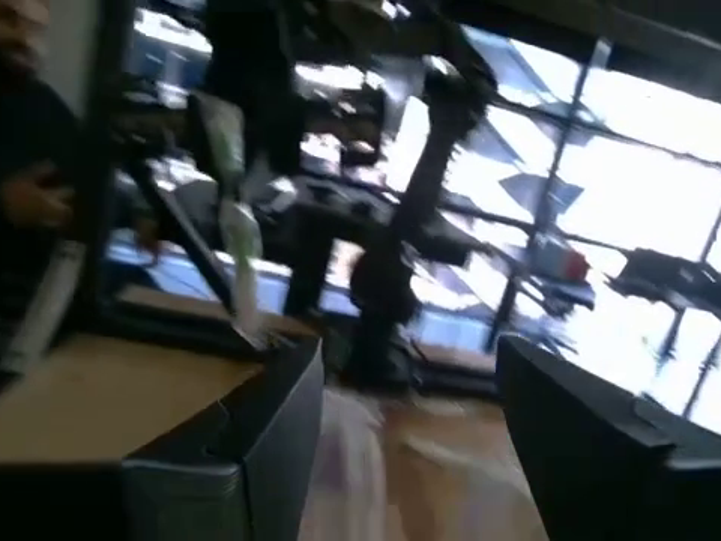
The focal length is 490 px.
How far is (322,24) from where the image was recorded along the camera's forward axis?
0.39 m

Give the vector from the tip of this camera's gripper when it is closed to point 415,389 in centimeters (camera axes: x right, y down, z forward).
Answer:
(5.8, 13.6, 51.9)

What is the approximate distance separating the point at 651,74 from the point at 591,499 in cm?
399.7

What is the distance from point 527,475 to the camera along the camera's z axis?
9.0 centimetres

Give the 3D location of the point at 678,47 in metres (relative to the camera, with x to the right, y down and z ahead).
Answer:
(2.150, -1.510, 3.211)

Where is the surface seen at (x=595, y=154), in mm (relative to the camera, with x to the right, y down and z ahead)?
(1717, -850, 3498)

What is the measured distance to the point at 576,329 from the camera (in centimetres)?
339.3

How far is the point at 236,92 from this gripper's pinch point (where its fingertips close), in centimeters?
26.5

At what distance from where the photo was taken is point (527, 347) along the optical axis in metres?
0.10

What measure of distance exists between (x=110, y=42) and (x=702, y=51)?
3.96m

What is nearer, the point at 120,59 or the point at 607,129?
the point at 120,59

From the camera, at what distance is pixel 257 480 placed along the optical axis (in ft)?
0.20

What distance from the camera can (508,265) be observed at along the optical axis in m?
2.54

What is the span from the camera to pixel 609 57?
3249mm

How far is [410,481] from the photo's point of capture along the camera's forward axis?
1.497 feet

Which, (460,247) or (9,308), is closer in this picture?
(9,308)

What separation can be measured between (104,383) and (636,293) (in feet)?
8.18

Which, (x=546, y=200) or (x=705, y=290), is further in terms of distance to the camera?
(x=546, y=200)

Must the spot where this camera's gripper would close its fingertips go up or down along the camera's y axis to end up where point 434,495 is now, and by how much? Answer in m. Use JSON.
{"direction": "down", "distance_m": 0.188}

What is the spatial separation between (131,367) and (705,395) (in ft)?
11.92

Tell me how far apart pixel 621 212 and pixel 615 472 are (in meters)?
4.06

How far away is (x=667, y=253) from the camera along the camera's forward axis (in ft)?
7.90

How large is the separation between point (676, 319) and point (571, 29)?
2125 mm

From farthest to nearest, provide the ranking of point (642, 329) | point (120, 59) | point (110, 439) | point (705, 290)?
1. point (642, 329)
2. point (705, 290)
3. point (120, 59)
4. point (110, 439)

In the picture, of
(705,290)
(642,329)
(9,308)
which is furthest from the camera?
(642,329)

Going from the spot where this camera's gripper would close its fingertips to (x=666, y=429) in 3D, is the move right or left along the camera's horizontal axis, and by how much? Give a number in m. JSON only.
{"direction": "right", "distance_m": 0.027}

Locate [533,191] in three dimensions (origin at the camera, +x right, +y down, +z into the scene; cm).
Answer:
(127.5, -57.9, 354.0)
